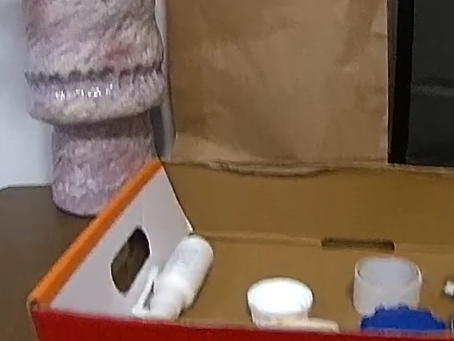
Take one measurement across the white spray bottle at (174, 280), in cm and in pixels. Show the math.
Real span ≈ 3.3 cm
Opposite edges: (155, 269), (197, 294)
Apparent span = √((197 - 155)² + (294 - 269)²) = 49 px
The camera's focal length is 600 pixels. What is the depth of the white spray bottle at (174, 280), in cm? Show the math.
Depth = focal length × real span / apparent span = 600 × 3.3 / 49 = 40.4 cm
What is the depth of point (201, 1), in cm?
51.1
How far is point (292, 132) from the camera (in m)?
0.53
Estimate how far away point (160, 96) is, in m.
0.53
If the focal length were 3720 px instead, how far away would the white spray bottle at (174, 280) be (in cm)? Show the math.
Depth = focal length × real span / apparent span = 3720 × 3.3 / 49 = 250.5 cm
